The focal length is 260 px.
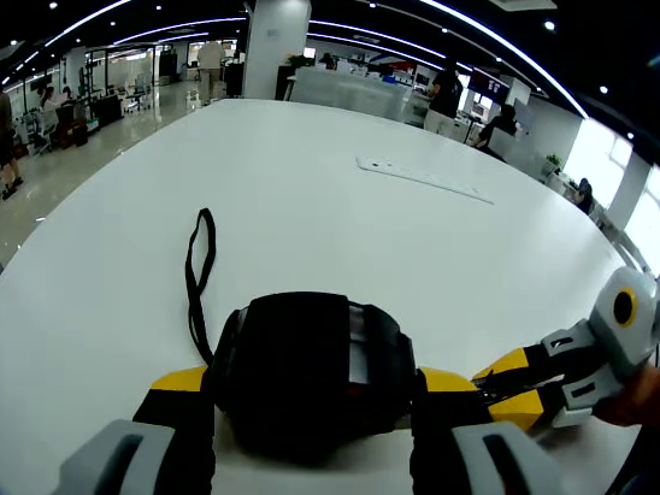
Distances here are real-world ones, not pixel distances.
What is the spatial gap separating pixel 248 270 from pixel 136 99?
563.9 centimetres

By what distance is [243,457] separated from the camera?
93mm

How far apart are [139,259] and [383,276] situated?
21.9 centimetres

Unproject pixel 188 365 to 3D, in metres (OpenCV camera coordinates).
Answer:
(-0.087, 0.072, 0.126)

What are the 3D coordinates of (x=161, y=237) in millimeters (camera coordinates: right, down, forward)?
(-158, -10, 201)

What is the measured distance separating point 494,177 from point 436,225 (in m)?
0.517

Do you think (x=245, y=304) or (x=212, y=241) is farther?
(x=212, y=241)

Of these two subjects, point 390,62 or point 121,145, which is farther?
point 390,62

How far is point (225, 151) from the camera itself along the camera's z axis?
0.374 metres

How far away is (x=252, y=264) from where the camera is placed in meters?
0.200

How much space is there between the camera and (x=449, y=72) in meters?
2.091

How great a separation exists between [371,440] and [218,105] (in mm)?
905

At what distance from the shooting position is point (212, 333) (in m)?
0.147

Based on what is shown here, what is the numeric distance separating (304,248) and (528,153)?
194.3 centimetres

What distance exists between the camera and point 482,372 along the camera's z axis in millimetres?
143

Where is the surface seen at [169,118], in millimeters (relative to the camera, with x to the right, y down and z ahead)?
(-2354, -1934, 2838)

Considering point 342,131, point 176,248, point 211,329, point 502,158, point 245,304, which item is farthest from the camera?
point 502,158

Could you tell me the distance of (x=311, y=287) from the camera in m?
0.194

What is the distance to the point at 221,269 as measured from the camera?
0.189 meters

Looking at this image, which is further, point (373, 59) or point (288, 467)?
point (373, 59)

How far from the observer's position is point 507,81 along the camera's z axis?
4166 millimetres

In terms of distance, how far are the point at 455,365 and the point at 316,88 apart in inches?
40.68

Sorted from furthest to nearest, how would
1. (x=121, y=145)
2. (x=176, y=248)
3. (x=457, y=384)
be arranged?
(x=121, y=145), (x=176, y=248), (x=457, y=384)
